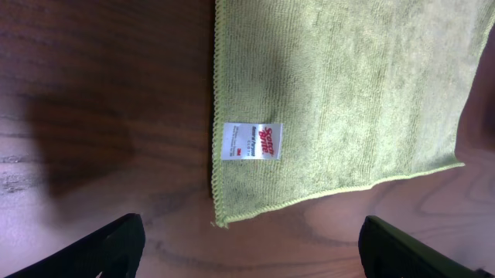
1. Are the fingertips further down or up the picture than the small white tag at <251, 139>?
down
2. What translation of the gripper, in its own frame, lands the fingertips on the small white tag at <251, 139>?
0.1 inches right, 0.3 inches up, 2.3 inches forward
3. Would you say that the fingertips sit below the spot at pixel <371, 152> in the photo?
yes
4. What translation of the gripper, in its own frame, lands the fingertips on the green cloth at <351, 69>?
2.9 inches right, 1.5 inches up, 4.4 inches forward
